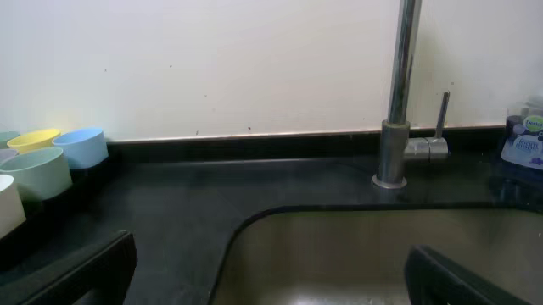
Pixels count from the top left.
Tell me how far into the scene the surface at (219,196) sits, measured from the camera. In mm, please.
379 millimetres
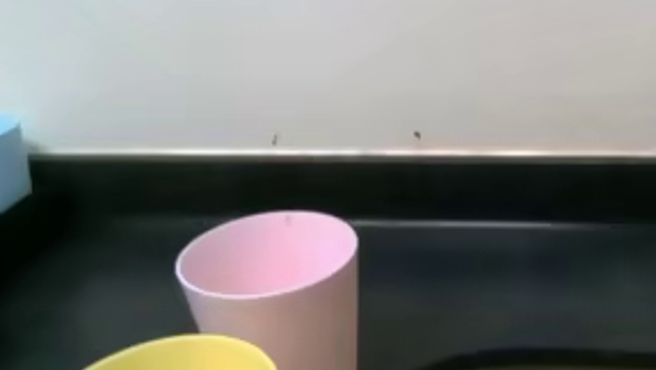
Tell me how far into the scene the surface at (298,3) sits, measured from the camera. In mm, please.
459 millimetres
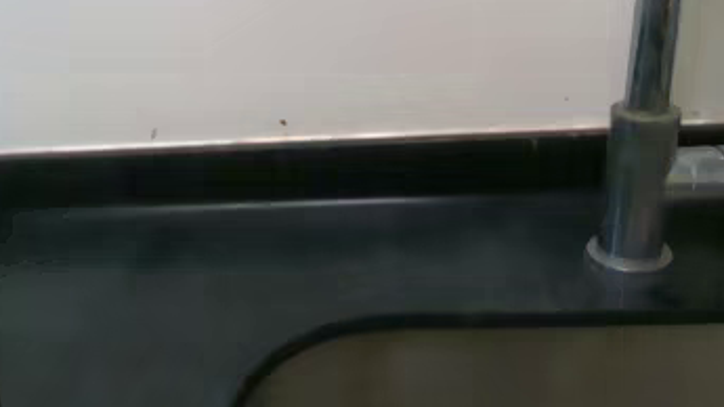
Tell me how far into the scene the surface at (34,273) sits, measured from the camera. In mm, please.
409 millimetres
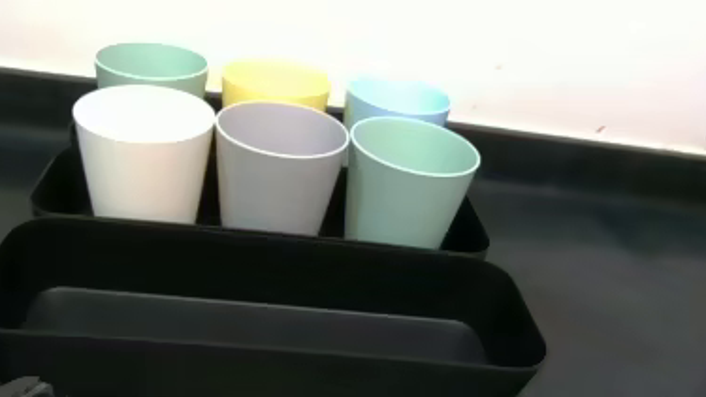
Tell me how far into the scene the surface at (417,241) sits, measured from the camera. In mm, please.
381 millimetres
